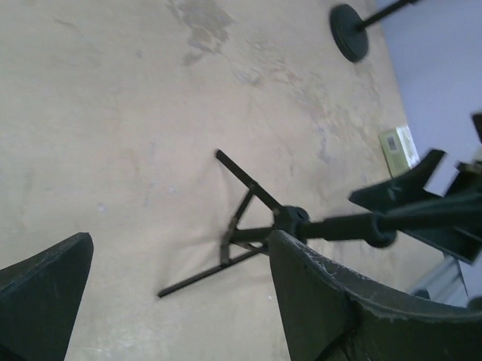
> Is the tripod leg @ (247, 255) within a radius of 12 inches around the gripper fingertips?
yes
